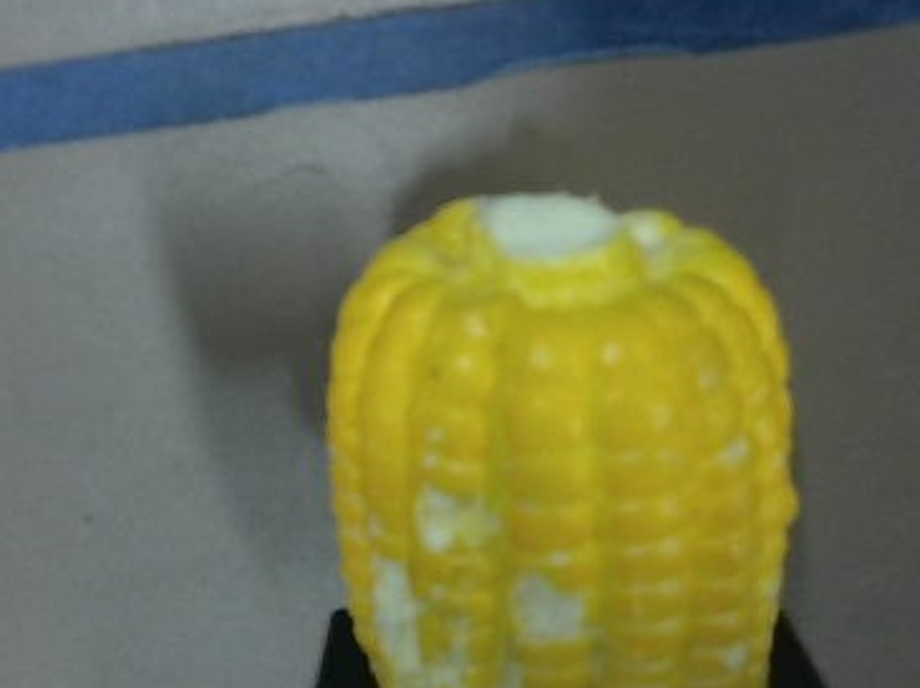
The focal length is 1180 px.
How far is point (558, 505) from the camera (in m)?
0.12
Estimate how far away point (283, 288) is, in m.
0.15
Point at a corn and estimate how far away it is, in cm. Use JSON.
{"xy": [560, 407], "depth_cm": 11.4}
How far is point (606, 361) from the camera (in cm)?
11.5
